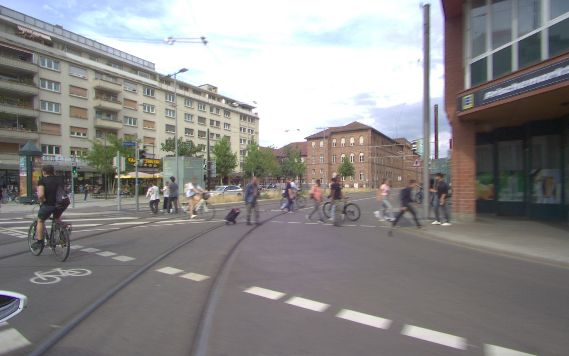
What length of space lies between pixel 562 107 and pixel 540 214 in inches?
155

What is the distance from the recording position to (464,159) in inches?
414

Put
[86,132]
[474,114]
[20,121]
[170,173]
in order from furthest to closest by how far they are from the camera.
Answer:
[86,132] → [20,121] → [170,173] → [474,114]

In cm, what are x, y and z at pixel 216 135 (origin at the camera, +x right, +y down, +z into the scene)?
(-1504, -1012, 6413)

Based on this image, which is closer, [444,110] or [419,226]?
[419,226]

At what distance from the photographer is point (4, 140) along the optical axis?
118ft

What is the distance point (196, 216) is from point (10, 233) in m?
5.81

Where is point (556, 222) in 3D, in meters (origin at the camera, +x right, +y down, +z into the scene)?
(9.58, 1.34, 10.26)

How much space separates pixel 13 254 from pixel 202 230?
4.64m

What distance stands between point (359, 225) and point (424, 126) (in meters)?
4.71

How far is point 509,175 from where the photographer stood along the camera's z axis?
11805 millimetres

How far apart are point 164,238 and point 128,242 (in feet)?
2.86

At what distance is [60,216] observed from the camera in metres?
5.83

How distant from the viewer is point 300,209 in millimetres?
18037

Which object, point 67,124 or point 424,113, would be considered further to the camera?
point 67,124

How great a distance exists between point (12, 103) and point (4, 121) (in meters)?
6.28

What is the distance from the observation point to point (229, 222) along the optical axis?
430 inches

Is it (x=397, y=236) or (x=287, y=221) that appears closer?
(x=397, y=236)

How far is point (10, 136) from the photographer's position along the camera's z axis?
35170mm

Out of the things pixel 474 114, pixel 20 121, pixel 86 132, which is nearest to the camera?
pixel 474 114

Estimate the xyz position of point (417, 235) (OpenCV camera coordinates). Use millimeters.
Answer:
(4196, 1587, 9241)

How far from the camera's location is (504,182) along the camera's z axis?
1188cm

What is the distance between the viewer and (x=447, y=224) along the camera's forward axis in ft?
33.0
